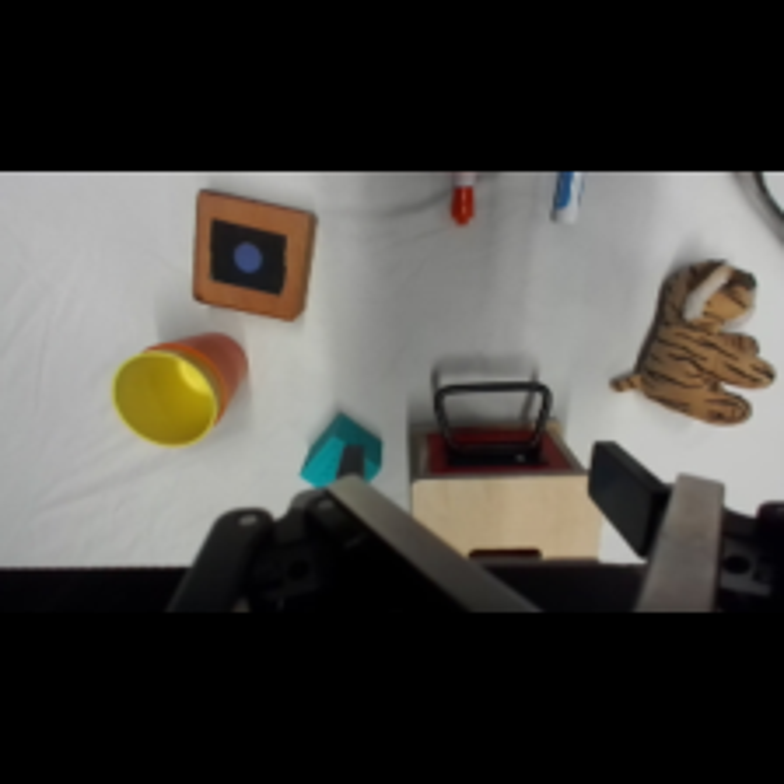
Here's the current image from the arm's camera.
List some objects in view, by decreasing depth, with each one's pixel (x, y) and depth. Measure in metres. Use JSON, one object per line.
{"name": "teal block", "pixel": [323, 460], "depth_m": 0.400}
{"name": "yellow cup", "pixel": [169, 400], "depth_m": 0.380}
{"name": "tiger plush toy", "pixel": [694, 348], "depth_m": 0.356}
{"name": "red marker", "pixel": [463, 204], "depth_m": 0.354}
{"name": "blue marker", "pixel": [561, 211], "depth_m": 0.353}
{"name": "brown square coaster", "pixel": [253, 257], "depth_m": 0.349}
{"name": "wooden box", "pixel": [547, 509], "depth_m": 0.341}

